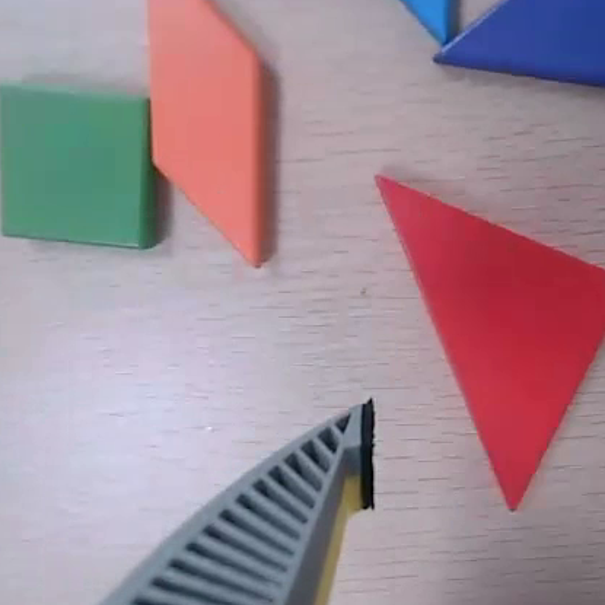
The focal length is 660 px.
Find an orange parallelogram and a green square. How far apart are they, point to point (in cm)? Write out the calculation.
Orange parallelogram: pixel (207, 115), depth ≈ 15.6 cm
Green square: pixel (76, 164), depth ≈ 15.7 cm
Gap across the image ≈ 3.3 cm
Depth gap = 15.7 − 15.6 = 0.1 cm
Distance = √(gap across the image² + depth gap²) = √(3.3² + 0.1²) = 3.3 cm
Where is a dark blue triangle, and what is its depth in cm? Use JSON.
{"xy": [566, 28], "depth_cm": 14.8}
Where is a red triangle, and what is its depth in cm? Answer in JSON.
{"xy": [515, 311], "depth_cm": 16.8}
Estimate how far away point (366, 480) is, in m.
0.114
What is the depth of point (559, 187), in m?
0.165
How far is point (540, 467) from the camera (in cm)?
18.3
